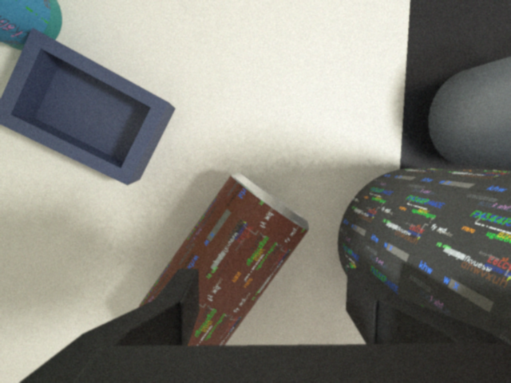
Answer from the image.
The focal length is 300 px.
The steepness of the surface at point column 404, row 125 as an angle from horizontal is 2°.
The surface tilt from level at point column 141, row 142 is 0°.
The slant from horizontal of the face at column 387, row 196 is 86°.
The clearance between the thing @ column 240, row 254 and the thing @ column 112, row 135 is 0.05 m.
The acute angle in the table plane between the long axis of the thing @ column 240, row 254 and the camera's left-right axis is 54°.
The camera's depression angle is 78°.
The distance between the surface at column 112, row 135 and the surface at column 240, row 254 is 0.13 m.
